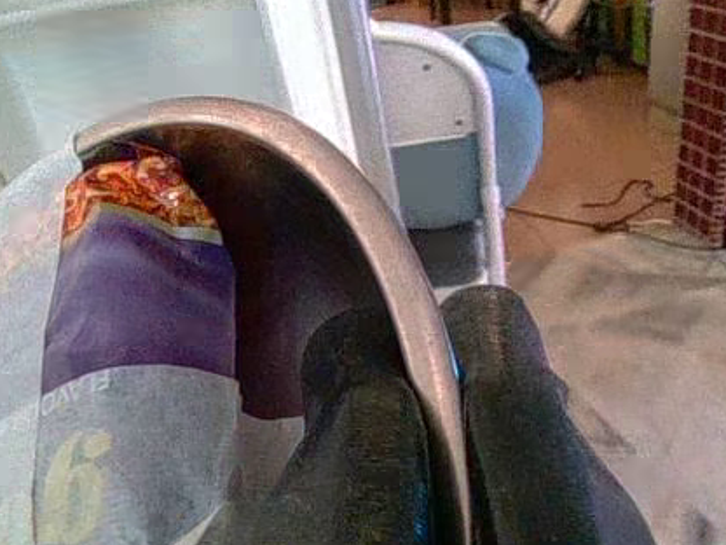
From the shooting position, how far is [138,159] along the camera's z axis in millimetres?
129

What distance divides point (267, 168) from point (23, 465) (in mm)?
59

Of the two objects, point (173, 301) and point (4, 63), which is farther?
point (4, 63)

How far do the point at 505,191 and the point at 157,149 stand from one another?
84.4 cm

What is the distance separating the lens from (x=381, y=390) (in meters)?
0.074

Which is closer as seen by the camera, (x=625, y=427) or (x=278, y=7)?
(x=278, y=7)

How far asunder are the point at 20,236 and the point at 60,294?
0.024 meters

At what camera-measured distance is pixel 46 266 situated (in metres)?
0.122

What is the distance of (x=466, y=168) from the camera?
0.899m

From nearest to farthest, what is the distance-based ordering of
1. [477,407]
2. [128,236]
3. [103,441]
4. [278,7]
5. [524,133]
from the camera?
1. [477,407]
2. [103,441]
3. [128,236]
4. [278,7]
5. [524,133]

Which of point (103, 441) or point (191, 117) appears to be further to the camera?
point (191, 117)

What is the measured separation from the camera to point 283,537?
0.199 ft

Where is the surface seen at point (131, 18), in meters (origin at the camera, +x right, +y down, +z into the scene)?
(-0.203, -0.223, 0.634)

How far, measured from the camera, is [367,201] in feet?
0.311

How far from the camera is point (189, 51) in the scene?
65.0cm

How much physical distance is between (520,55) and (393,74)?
0.178m

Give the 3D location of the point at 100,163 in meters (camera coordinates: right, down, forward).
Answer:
(-0.048, -0.020, 0.131)

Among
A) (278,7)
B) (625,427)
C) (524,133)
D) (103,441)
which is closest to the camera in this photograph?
(103,441)

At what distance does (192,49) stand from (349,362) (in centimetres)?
62.2

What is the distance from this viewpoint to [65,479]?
95 millimetres

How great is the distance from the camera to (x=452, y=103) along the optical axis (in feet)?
2.707

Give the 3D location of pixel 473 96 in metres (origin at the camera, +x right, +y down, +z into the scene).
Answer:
(0.126, -0.199, 0.813)
